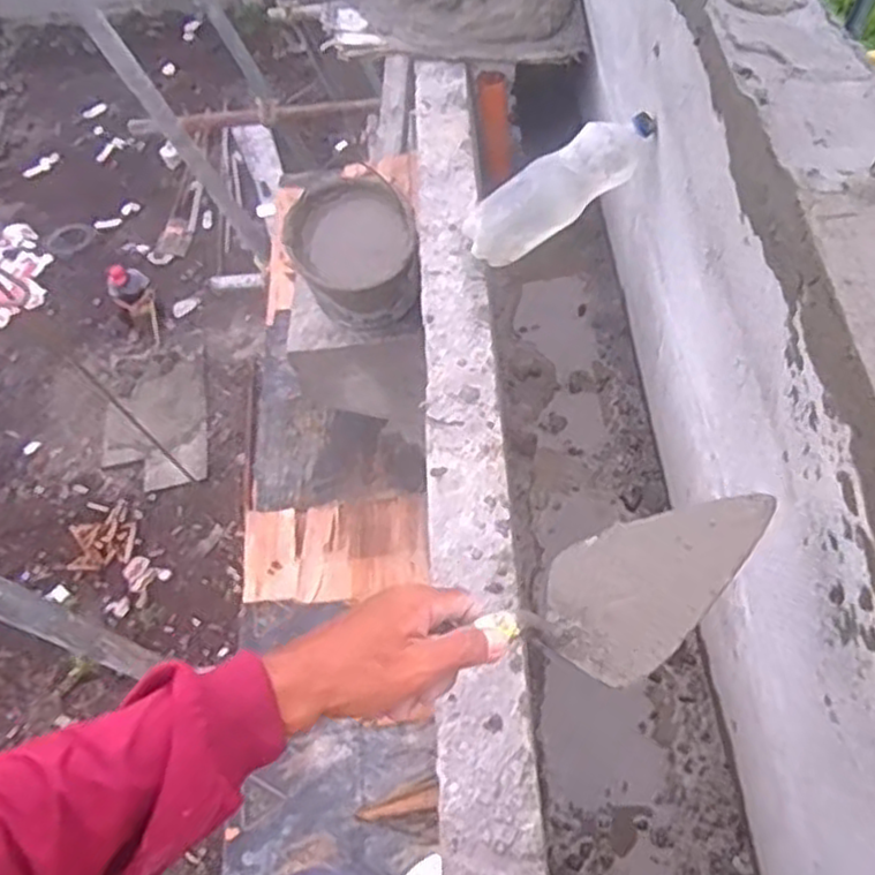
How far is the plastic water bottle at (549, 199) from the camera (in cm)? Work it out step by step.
Endpoints: (472, 255), (651, 117)
True size ≈ 31.2 cm
Size in the image = sqrt((651 - 472)^2 + (255 - 117)^2) = 226 px
Focal length ≈ 810 px
Depth = focal length * true size / size in the image = 810 * 31.2 / 226 = 111.8 cm
